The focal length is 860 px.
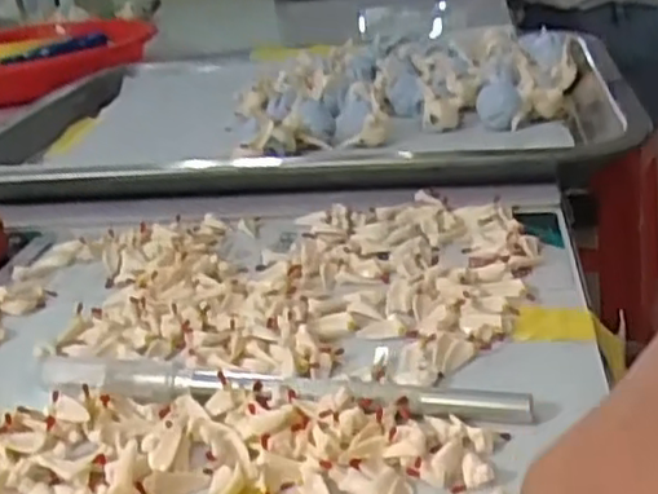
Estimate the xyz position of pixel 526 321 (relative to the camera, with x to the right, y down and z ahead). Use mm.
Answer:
(64, 24, 277)

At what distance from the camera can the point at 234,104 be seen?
515 mm

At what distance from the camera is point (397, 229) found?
0.349 m

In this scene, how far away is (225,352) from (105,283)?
0.281 feet

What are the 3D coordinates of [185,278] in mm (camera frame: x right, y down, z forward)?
(-53, 12, 318)

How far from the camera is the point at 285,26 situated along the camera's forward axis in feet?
3.557

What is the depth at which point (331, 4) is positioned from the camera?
1040 mm

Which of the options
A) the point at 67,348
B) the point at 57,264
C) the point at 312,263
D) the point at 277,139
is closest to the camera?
the point at 67,348

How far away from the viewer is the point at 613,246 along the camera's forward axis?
1474 millimetres

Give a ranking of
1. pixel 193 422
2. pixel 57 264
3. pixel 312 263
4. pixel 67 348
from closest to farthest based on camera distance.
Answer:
pixel 193 422 < pixel 67 348 < pixel 312 263 < pixel 57 264

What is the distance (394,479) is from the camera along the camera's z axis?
0.687ft

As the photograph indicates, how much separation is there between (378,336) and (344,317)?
16mm

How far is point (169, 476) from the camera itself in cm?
21.7

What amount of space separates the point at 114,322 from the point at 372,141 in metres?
0.193

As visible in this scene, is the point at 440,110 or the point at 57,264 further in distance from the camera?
the point at 440,110

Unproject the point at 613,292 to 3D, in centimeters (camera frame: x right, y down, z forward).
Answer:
(50.8, 8.2, 153.0)

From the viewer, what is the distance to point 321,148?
449 mm

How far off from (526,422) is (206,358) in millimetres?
101

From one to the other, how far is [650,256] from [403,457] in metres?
1.391

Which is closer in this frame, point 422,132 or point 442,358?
point 442,358

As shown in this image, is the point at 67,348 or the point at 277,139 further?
the point at 277,139

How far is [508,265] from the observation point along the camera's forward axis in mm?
304

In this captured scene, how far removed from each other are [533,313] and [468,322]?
2.4cm
